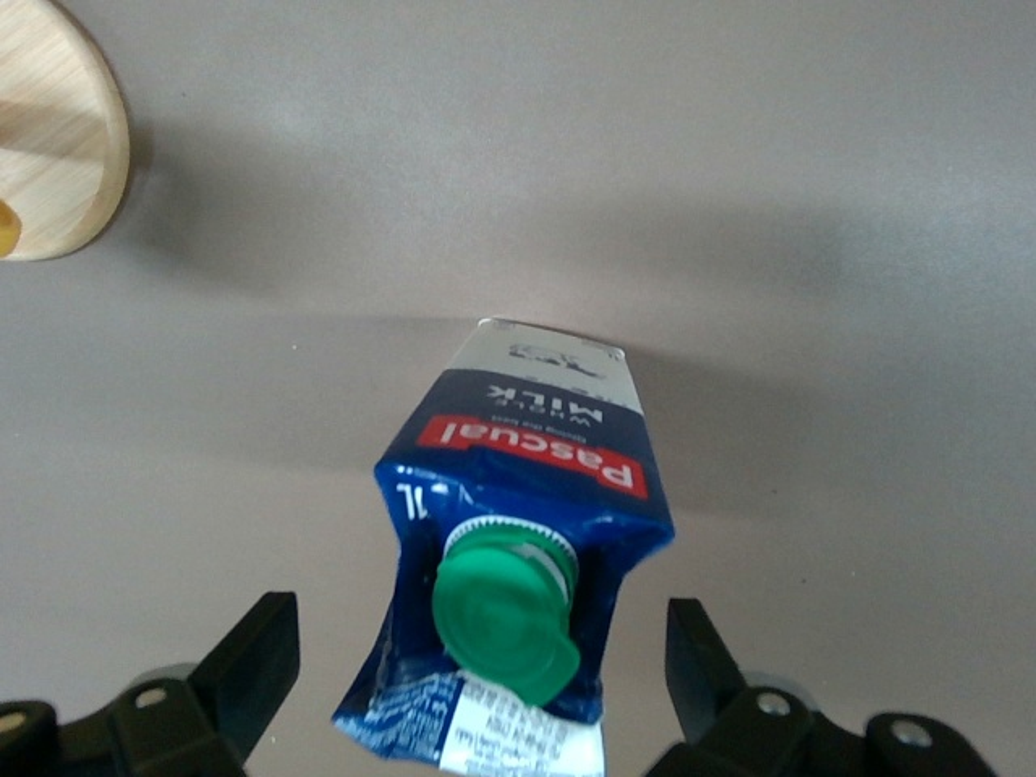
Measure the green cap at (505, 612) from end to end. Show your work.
Actual size ≈ 3.5 cm
Edges: (505, 518), (505, 685)
Apparent size = 685 − 518 = 167 px
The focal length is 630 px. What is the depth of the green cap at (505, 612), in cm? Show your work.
Distance = focal length × actual size ÷ apparent size = 630 × 3.5 ÷ 167 = 13.2 cm
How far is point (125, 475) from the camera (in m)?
0.36
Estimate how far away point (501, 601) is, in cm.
13.0
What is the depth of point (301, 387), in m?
0.34
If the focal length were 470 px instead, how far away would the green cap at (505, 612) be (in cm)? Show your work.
Distance = focal length × actual size ÷ apparent size = 470 × 3.5 ÷ 167 = 9.9 cm
